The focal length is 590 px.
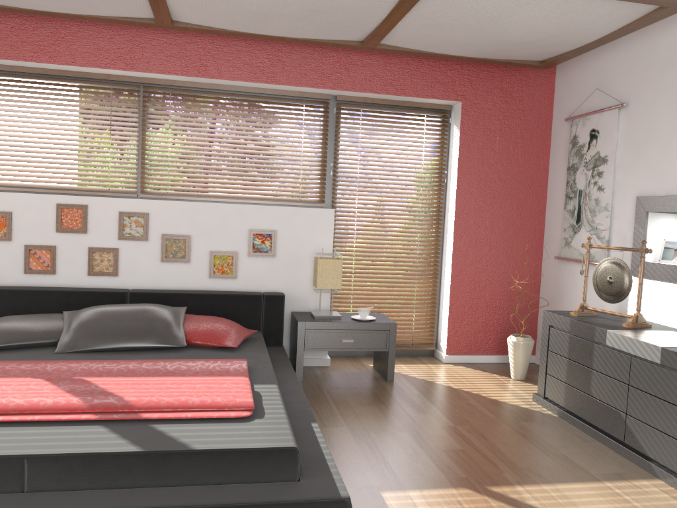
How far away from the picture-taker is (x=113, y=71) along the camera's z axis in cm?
418

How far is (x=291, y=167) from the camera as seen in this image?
462cm

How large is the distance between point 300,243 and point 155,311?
4.08 feet

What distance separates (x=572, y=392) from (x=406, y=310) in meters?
1.67

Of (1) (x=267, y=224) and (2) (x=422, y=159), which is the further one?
(2) (x=422, y=159)

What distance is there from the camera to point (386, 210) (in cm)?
477

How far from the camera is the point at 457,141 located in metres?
4.70

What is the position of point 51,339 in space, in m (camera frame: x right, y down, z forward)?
(-1.66, 0.50, 3.39)

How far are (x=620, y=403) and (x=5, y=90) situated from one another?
444cm

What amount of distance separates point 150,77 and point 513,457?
3.53 metres

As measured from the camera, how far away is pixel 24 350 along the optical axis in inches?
130

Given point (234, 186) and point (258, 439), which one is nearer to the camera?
point (258, 439)

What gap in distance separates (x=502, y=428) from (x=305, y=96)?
2803 millimetres

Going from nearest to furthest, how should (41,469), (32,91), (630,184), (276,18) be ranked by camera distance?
(41,469)
(276,18)
(630,184)
(32,91)

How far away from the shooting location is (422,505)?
7.81ft

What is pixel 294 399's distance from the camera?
3061 mm

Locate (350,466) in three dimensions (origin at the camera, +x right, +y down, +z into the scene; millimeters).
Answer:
(54, 983, 2712)

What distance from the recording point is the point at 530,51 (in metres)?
4.04

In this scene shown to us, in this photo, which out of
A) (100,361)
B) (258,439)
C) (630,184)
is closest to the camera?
(258,439)

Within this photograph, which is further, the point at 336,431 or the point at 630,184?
the point at 630,184

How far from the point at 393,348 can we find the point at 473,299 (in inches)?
40.4

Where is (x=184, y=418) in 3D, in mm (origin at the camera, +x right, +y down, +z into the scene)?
(-608, 650, 2319)

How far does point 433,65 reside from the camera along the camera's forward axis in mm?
4583
